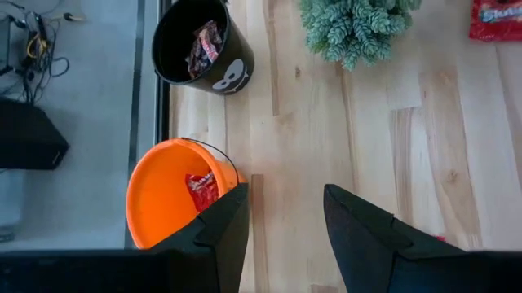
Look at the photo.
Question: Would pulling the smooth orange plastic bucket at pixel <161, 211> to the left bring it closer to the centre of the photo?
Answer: No.

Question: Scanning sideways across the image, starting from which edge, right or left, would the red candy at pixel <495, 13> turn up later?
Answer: Left.

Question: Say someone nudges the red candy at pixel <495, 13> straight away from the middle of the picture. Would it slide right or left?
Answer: Right.

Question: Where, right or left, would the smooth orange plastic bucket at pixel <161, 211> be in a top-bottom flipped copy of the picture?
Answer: Left.

